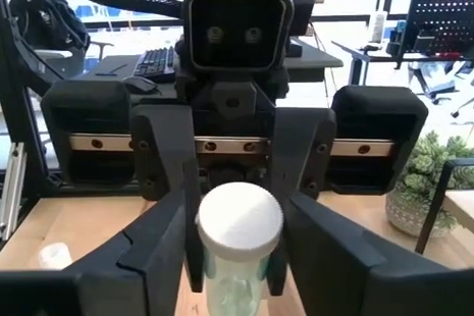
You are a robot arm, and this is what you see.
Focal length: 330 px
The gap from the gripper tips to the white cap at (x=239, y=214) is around 6 millimeters.
